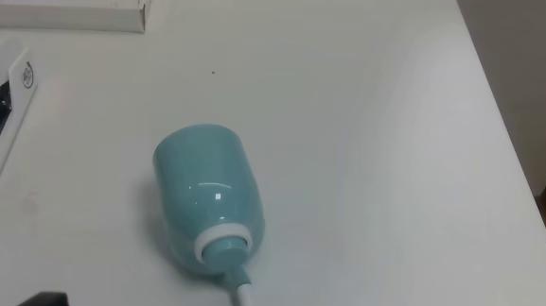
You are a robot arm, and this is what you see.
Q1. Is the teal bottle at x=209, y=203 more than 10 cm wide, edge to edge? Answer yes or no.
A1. No

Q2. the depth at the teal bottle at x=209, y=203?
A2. 342 mm

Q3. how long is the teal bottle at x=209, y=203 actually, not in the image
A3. 112 mm

